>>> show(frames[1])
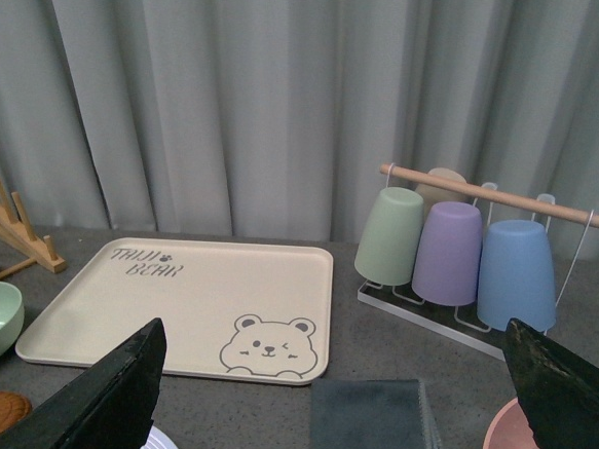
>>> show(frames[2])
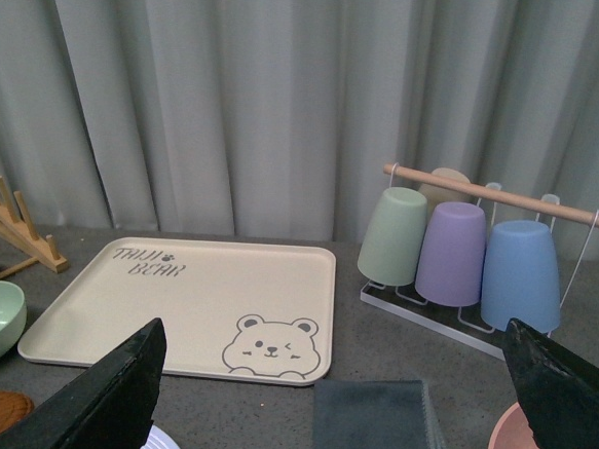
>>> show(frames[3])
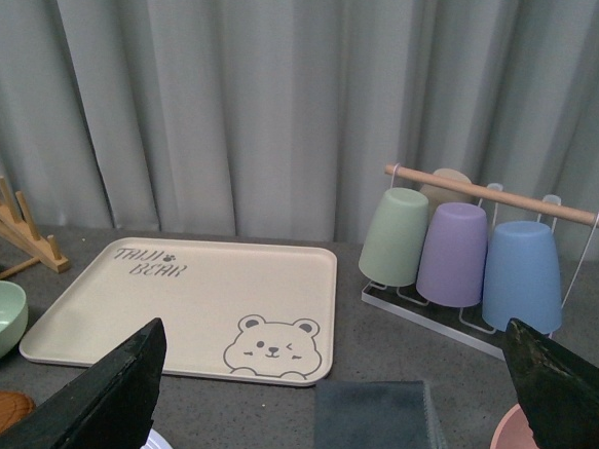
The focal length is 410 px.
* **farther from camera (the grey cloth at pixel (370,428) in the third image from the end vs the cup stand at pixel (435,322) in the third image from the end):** the cup stand
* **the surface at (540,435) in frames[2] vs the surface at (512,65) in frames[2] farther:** the surface at (512,65) in frames[2]
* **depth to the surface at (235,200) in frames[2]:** 706 mm
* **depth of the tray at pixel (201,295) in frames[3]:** 575 mm
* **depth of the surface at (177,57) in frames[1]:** 575 mm
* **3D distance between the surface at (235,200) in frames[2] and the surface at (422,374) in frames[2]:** 412 mm
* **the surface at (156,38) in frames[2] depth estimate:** 562 mm
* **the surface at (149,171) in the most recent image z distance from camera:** 698 mm
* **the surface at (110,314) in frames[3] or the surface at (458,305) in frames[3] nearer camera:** the surface at (458,305) in frames[3]
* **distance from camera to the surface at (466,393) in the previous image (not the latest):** 428 mm
